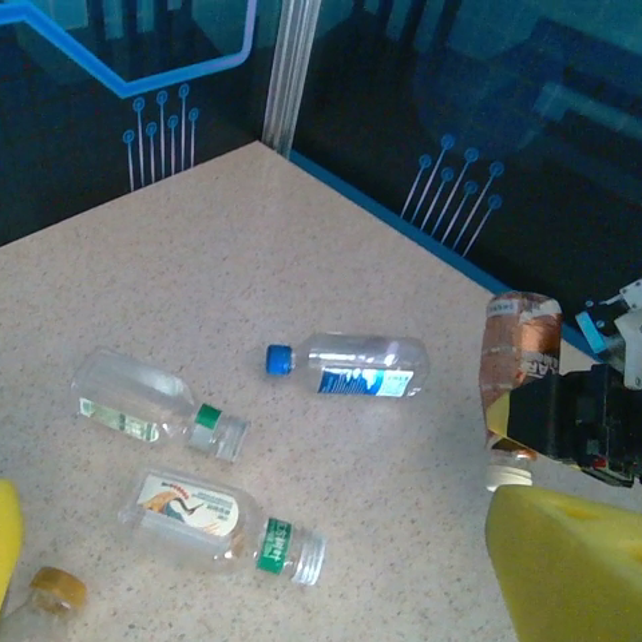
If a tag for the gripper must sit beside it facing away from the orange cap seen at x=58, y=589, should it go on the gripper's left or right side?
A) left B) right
B
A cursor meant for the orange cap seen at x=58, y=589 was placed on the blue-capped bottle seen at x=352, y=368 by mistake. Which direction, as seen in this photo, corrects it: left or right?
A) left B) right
A
